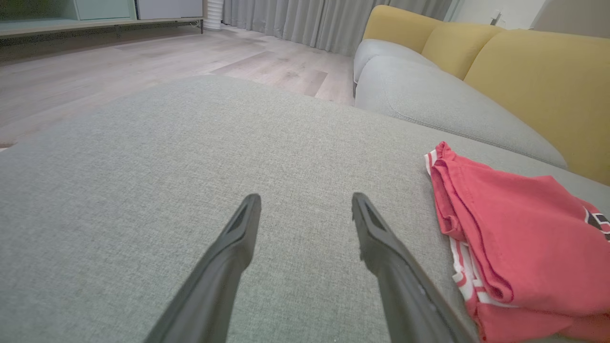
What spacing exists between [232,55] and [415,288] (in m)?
2.401

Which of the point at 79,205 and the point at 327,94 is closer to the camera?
the point at 79,205

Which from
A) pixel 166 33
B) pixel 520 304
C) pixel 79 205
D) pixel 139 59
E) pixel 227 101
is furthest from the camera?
pixel 166 33

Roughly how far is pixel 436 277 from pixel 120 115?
35.8cm

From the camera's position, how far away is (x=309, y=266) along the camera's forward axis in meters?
0.159

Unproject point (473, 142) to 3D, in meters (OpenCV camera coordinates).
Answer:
(0.297, -0.071, 0.403)

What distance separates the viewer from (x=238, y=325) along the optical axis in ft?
0.422

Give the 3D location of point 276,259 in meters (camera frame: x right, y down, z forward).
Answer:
(-0.020, 0.053, 0.159)

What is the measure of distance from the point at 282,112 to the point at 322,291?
0.828 ft

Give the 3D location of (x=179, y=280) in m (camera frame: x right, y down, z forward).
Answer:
(-0.076, 0.060, 0.140)

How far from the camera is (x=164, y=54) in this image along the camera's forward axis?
1.681 meters

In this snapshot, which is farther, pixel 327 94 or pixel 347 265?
pixel 327 94

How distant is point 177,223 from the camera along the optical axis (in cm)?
16.5

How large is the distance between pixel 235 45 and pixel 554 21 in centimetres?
249.0

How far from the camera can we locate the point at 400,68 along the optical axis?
101.4 centimetres

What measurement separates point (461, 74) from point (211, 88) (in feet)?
5.548

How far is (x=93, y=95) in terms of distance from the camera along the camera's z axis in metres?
1.005

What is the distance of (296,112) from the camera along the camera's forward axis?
0.340m

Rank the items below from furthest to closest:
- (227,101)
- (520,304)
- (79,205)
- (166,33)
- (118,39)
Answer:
(166,33), (118,39), (227,101), (79,205), (520,304)

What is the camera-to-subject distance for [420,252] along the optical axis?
18.1cm

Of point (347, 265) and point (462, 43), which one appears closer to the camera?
point (347, 265)

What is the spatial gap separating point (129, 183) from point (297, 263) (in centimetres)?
14.9

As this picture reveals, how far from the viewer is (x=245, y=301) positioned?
0.138 meters
